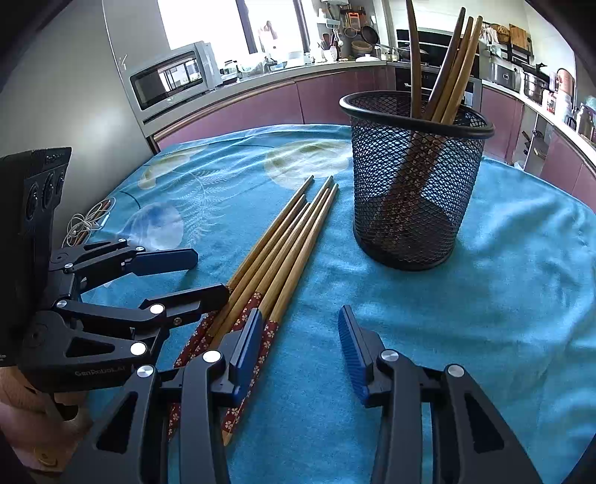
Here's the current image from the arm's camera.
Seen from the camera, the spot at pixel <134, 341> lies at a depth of 8 cm.
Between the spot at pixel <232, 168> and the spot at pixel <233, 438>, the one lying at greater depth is the spot at pixel <232, 168>.
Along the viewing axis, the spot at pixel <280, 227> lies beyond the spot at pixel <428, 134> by 11 cm.
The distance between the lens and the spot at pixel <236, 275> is 16 cm.
